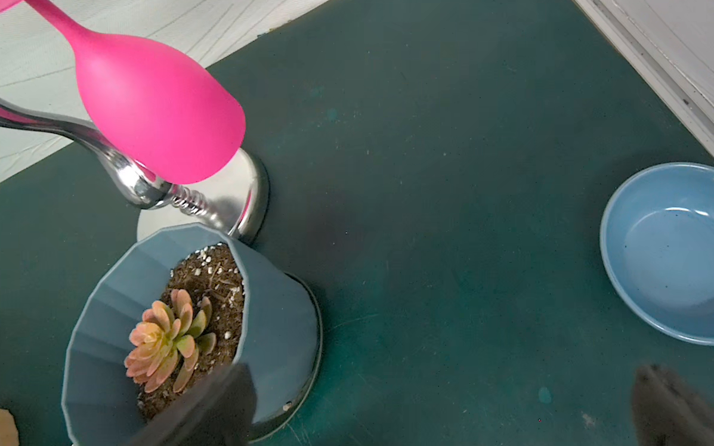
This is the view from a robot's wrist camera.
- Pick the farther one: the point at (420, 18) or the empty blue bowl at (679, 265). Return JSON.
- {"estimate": "point at (420, 18)"}
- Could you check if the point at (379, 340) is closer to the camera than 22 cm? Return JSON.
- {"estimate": false}
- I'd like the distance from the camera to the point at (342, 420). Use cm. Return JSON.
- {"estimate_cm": 36}
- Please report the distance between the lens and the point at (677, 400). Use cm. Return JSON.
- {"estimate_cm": 8}
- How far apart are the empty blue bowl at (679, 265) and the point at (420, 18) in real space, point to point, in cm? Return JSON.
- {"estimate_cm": 37}
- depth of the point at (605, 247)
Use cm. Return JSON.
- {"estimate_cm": 28}
